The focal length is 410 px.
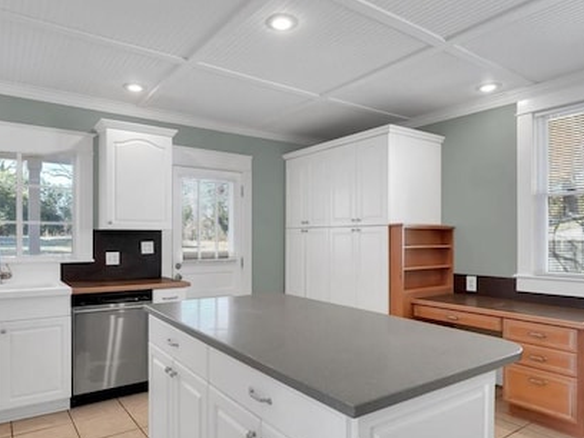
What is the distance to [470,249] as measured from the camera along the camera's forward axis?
12.9ft

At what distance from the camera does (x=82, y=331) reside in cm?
301

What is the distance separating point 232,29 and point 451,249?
113 inches

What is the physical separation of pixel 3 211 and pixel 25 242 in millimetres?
304

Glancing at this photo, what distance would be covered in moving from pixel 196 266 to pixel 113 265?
2.85 ft

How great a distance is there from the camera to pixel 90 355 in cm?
304

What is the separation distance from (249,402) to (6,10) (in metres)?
2.36

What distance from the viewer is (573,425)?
2.79 metres

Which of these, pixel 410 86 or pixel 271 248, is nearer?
pixel 410 86

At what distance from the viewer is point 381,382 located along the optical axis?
1151 mm

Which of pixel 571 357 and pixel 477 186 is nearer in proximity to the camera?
pixel 571 357

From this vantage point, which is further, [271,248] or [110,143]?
[271,248]

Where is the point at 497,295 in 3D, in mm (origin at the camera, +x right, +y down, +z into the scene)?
(1779, 678, 3725)

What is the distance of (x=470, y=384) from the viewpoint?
4.51 ft

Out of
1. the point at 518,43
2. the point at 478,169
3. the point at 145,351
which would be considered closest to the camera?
the point at 518,43

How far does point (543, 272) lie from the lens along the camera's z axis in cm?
351

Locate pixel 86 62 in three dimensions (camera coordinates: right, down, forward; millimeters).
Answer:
(-1446, -1095, 2841)

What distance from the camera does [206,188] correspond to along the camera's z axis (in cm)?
440

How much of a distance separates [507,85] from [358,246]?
1800mm

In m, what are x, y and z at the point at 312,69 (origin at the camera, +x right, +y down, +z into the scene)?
(0.14, -1.09, 3.08)

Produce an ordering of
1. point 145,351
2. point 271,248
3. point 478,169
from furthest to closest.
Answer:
point 271,248 > point 478,169 > point 145,351

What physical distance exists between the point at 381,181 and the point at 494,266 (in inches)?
48.7

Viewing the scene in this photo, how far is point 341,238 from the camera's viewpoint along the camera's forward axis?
13.8ft
